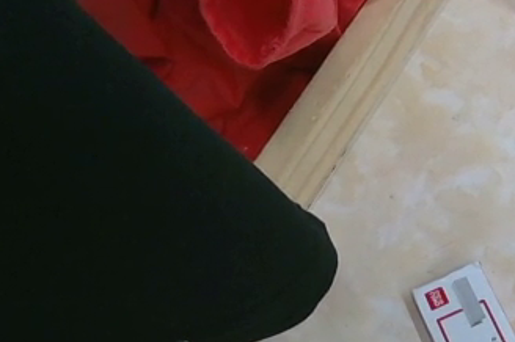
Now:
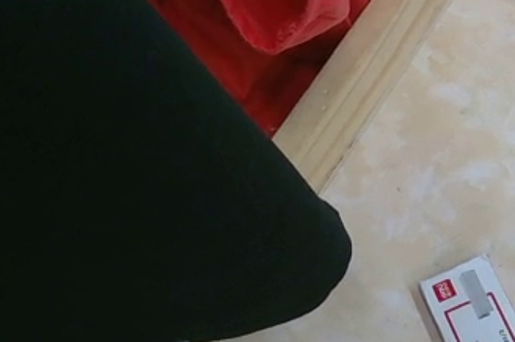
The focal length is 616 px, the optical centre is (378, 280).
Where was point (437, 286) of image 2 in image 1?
[429, 294]
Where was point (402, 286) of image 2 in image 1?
[396, 294]
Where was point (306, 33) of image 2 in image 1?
[291, 47]
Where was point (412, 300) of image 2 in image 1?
[405, 308]
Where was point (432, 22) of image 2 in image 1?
[424, 28]
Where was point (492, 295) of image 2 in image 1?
[484, 303]
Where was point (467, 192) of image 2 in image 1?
[459, 198]
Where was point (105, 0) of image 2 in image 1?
[63, 36]
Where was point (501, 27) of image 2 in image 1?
[494, 32]
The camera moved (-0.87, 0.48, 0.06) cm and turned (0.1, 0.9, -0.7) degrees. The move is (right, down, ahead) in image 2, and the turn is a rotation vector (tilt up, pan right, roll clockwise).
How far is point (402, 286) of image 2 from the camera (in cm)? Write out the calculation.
Match in image 1: (396, 294)
Lens distortion: small
Corrected for the turn = (396, 294) rotated by (-0.1, -0.9, 0.7) degrees = (386, 295)
Parallax in x = 386 − 402 = -16 px
Pixels from centre = 386 − 378 = 8 px
Depth = (focal length × move right − pixels from centre × move ahead) ÷ parallax = (616 × (-0.87) − 8 × 0.06) ÷ (-16) = (-535.92 − 0.48) ÷ (-16) = -536.4 ÷ (-16) = 33.5 cm
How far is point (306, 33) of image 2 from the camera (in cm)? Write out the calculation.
Match in image 1: (291, 47)
Lens distortion: small
Corrected for the turn = (291, 47) rotated by (-0.1, -0.9, 0.7) degrees = (284, 47)
Parallax in x = 284 − 306 = -22 px
Pixels from centre = 284 − 378 = -94 px
Depth = (focal length × move right − pixels from centre × move ahead) ÷ parallax = (616 × (-0.87) − (-94) × 0.06) ÷ (-22) = (-535.92 − (-5.64)) ÷ (-22) = -530.28 ÷ (-22) = 24.1 cm
